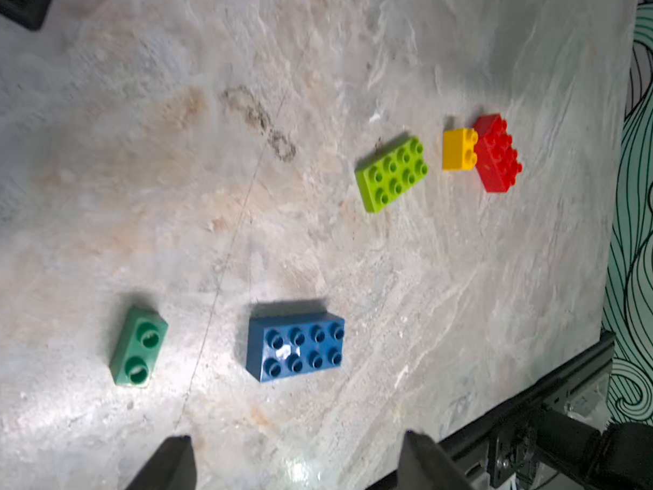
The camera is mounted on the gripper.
Operator: Sweeping your eyes left to right across the picture, which one do you see second, the blue brick near (296, 344) or the yellow brick near (460, 140)?
Robot: The yellow brick
Operator: A point further along the ray from the blue brick near (296, 344) past the yellow brick near (460, 140) lies on which side of the yellow brick near (460, 140), left or right?
Robot: Right
Operator: Would a line sliding down from the top of the photo reach the yellow brick near (460, 140) before the blue brick near (296, 344)?
Robot: Yes
